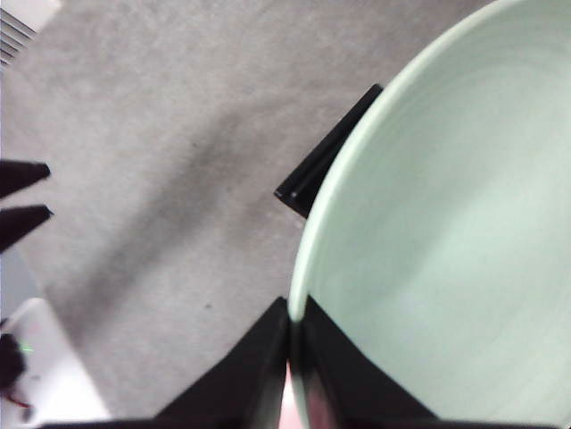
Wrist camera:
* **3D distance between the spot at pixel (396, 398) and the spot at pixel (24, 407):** 21 inches
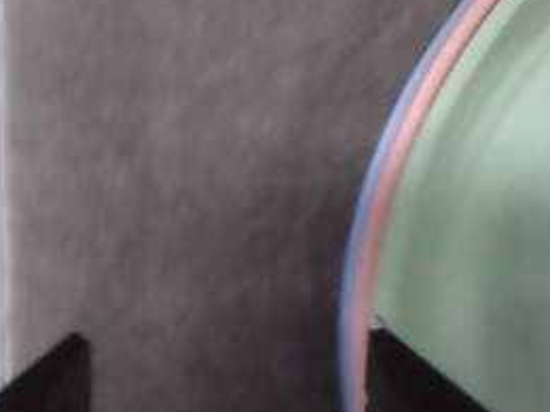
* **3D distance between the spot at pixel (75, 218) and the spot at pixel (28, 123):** 1 inch
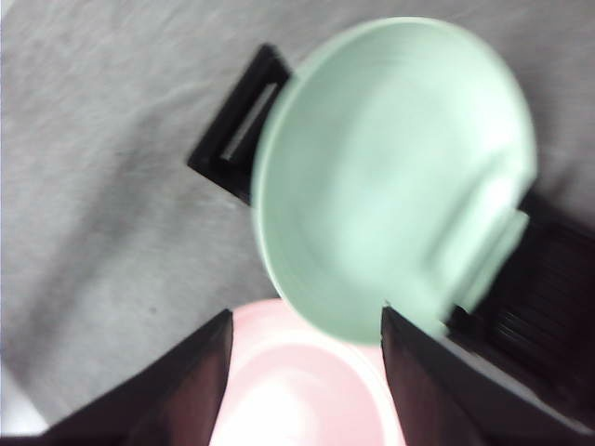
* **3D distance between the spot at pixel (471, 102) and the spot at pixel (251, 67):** 7 inches
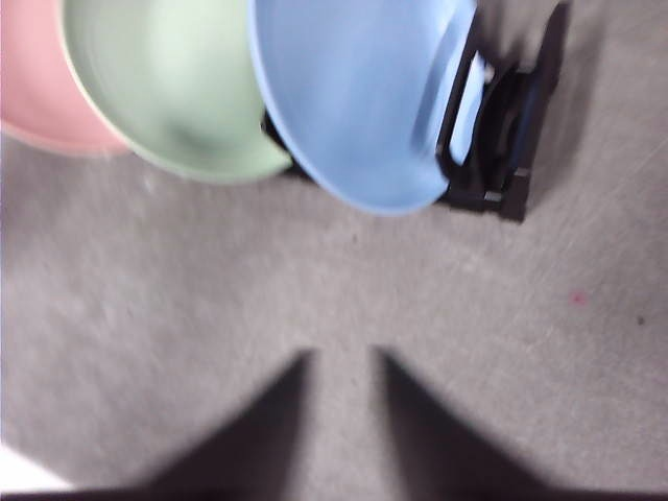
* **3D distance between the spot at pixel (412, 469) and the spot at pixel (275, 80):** 8 inches
